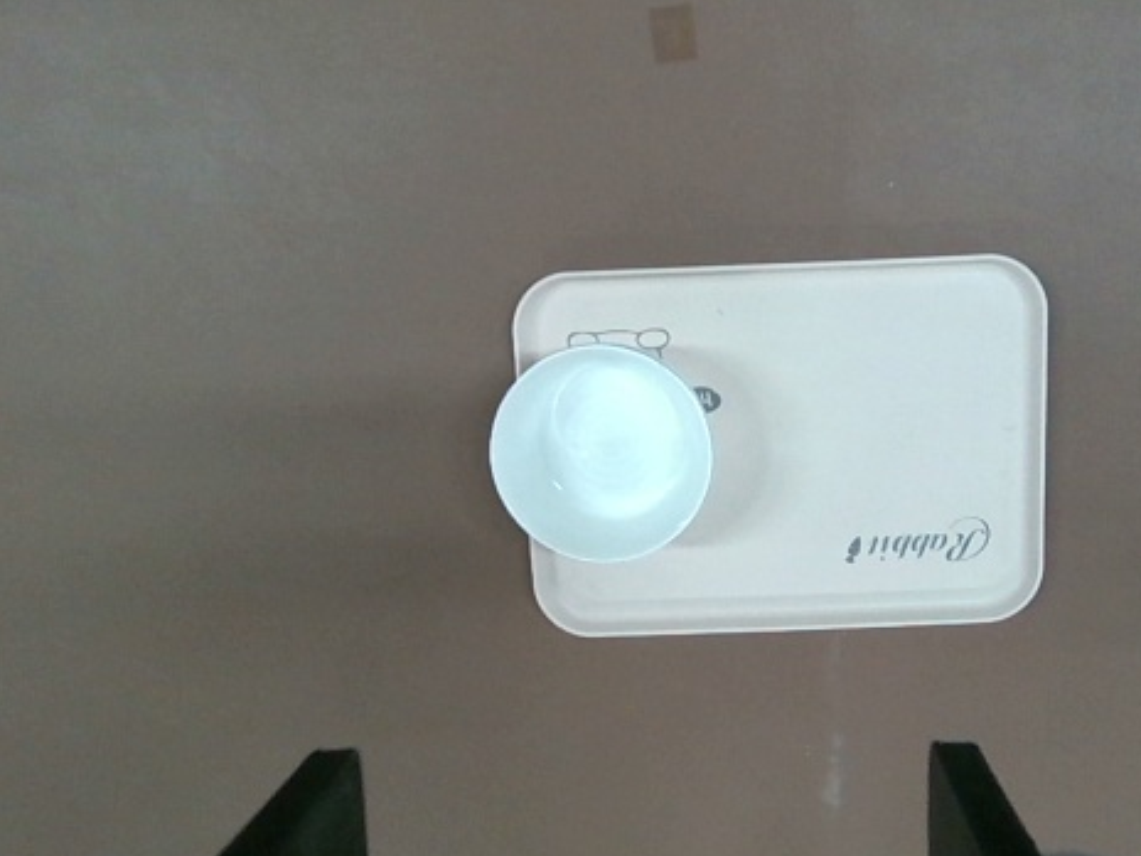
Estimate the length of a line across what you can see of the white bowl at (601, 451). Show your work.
Physical size ≈ 11.9 cm
Edges: (490, 453), (711, 453)
Size in the image = 711 - 490 = 221 px
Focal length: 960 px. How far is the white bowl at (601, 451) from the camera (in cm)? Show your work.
Distance from the camera = focal length · physical size / size in the image = 960 · 11.9 / 221 = 51.7 cm
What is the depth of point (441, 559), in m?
0.582
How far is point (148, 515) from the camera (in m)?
0.580
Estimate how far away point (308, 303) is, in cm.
55.6
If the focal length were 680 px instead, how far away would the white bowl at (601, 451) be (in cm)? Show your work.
Distance from the camera = focal length · physical size / size in the image = 680 · 11.9 / 221 = 36.6 cm
